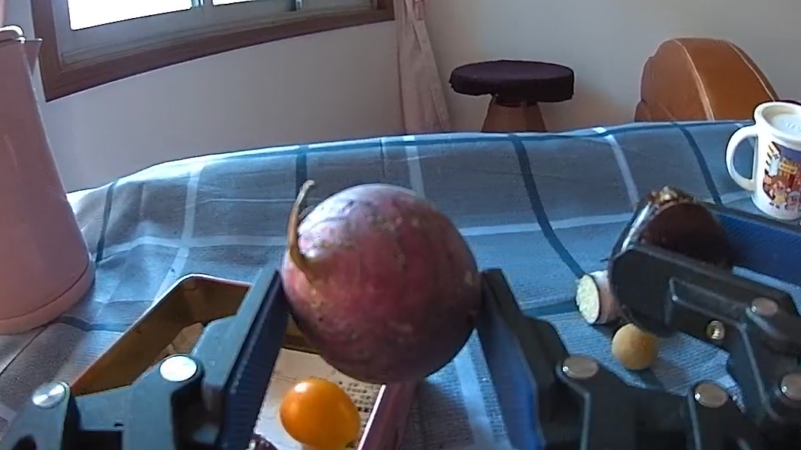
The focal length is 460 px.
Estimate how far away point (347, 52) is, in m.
2.046
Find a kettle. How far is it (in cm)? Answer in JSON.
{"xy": [10, 251], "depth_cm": 26.6}
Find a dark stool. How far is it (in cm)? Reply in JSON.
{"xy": [520, 85], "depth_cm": 196.6}
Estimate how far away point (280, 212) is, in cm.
39.4
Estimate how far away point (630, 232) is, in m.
0.121
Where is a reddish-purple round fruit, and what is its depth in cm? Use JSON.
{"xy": [382, 285], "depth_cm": 9.3}
